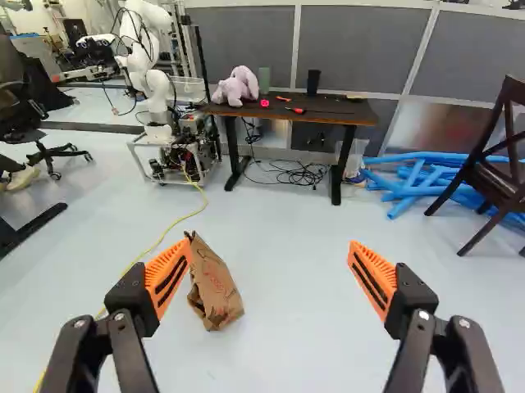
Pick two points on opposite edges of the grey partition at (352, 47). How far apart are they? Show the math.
Physical span ≈ 83.8 cm
Opposite edges: (298, 44), (417, 52)
Apparent span = √((417 - 298)² + (52 - 44)²) = 119 px
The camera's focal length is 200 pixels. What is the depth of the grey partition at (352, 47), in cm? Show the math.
Depth = focal length × physical span / apparent span = 200 × 83.8 / 119 = 140.8 cm
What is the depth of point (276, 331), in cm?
87.9
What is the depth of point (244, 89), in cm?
132.5
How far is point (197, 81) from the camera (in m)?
1.603
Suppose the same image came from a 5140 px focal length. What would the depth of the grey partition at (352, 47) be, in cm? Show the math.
Depth = focal length × physical span / apparent span = 5140 × 83.8 / 119 = 3619.6 cm
